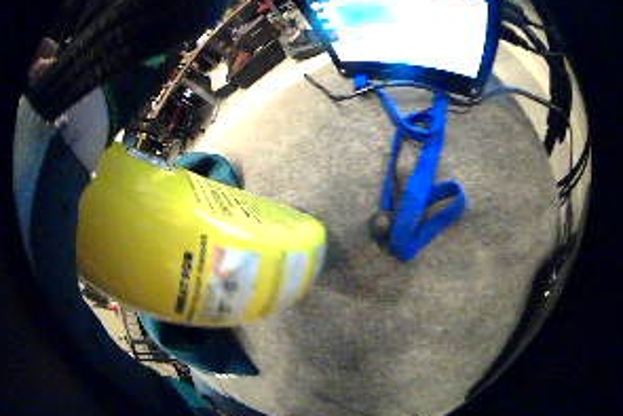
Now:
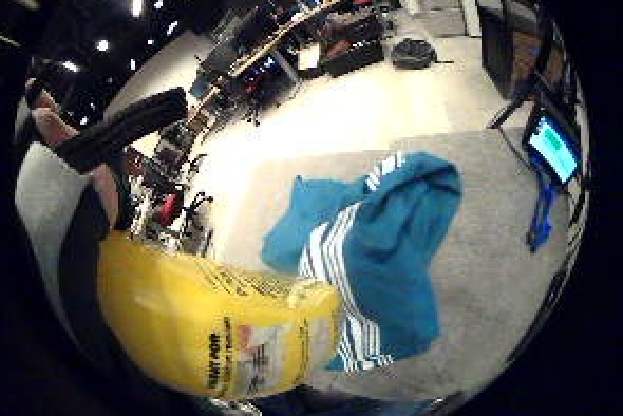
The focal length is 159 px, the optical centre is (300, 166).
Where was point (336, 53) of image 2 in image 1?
[239, 65]
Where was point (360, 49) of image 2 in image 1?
[263, 52]
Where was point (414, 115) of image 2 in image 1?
hidden
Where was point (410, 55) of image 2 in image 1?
[305, 45]
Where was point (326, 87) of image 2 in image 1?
[240, 101]
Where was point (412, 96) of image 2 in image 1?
hidden
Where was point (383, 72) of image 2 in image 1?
[285, 70]
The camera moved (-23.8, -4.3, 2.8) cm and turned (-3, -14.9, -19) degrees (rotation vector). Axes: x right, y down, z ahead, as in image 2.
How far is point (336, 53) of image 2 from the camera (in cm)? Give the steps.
Same point in image 1: (239, 65)
Lens distortion: too large to triangulate
Depth ≈ 134.3 cm
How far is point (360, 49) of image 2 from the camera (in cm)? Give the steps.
Same point in image 1: (263, 52)
Lens distortion: too large to triangulate
Depth ≈ 120.0 cm
